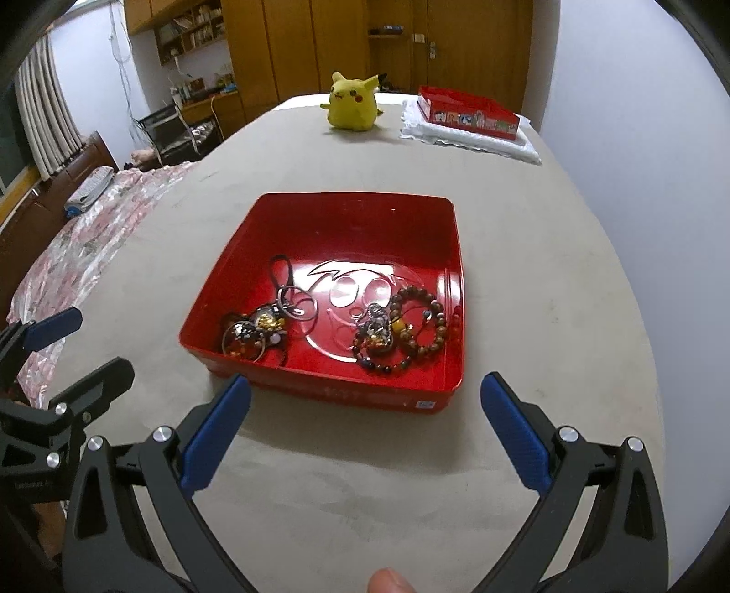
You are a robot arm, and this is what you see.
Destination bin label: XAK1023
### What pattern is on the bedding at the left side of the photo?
A pink floral pattern

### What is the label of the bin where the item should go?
XAK1023

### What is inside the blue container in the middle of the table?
The container in the middle is red, not blue, and it holds bracelets and other small trinkets.

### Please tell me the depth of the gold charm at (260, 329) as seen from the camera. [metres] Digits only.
0.281

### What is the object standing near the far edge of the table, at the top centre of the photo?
It is a yellow Pikachu plush toy.

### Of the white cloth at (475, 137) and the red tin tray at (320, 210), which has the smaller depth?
red tin tray

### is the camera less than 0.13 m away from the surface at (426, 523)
no

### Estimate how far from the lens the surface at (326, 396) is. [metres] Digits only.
0.231

